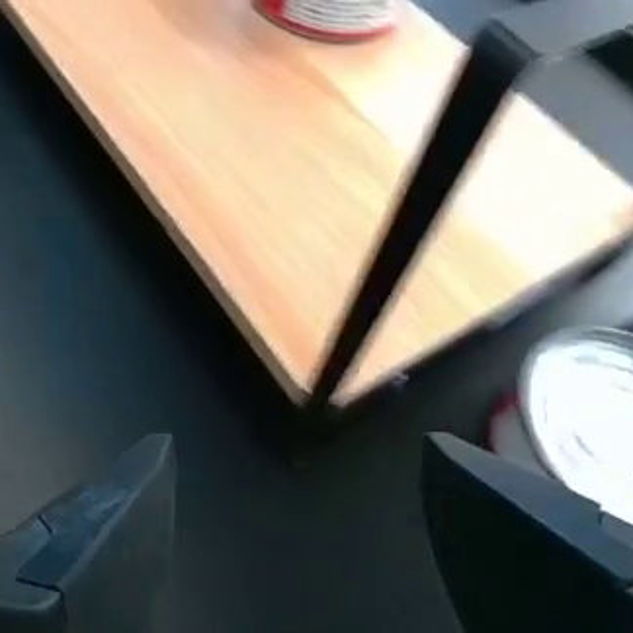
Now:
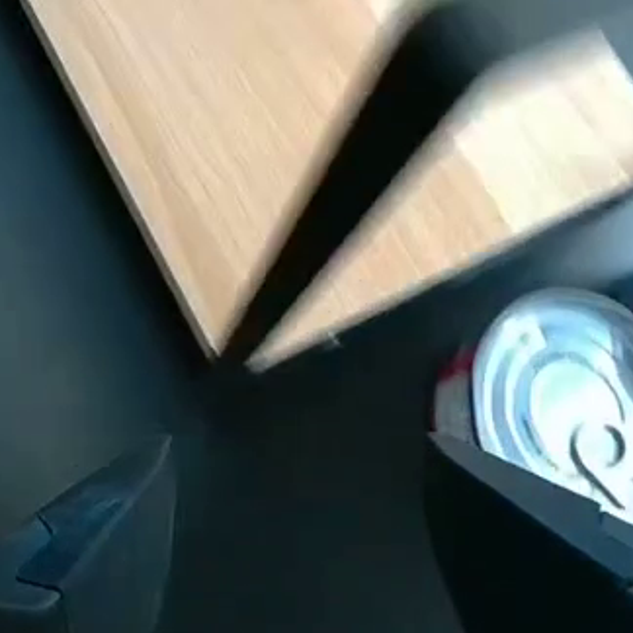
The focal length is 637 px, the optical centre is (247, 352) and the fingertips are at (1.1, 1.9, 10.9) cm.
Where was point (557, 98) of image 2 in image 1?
[546, 176]
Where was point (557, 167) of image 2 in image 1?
[558, 228]
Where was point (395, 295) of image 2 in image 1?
[446, 337]
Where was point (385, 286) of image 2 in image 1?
[437, 328]
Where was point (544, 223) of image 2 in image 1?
[561, 270]
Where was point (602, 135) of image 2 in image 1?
[589, 200]
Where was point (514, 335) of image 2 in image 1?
[552, 366]
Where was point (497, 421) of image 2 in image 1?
[552, 440]
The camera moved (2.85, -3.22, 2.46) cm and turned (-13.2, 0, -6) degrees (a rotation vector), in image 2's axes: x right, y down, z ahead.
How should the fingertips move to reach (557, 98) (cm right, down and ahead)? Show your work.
Match in image 1: (546, 176)
Lens distortion: small
Corrected for the turn = (546, 176) rotated by (13.2, 0, 6) degrees = (600, 41)
Shift in y = 41 - 98 = -57 px
Pixels from centre = 41 - 352 = -311 px
Depth = (focal length * move down - pixels from centre * move ahead) / shift = (637 * (-3.22) - (-311) * 2.46) / (-57) = (-2051.14 - (-765.06)) / (-57) = -1286.08 / (-57) = 22.6 cm
Right of the camera: about 11.1 cm
Down from the camera: about -9.1 cm
Offset = (right, down, depth) - fingertips = (11.1, -9.1, 22.6) - (1.1, 1.9, 10.9) = (10.0, -11.0, 11.7) cm
Between the fingers? no
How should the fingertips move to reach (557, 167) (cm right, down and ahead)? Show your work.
Match in image 1: (558, 228)
Lens distortion: small
Corrected for the turn = (558, 228) rotated by (13.2, 0, 6) degrees = (600, 103)
Shift in y = 103 - 167 = -64 px
Pixels from centre = 103 - 352 = -249 px
Depth = (focal length * move down - pixels from centre * move ahead) / shift = (637 * (-3.22) - (-249) * 2.46) / (-64) = (-2051.14 - (-612.54)) / (-64) = -1438.6 / (-64) = 22.5 cm
Right of the camera: about 11.1 cm
Down from the camera: about -6.6 cm
Offset = (right, down, depth) - fingertips = (11.1, -6.6, 22.5) - (1.1, 1.9, 10.9) = (10.0, -8.5, 11.6) cm
Between the fingers? no
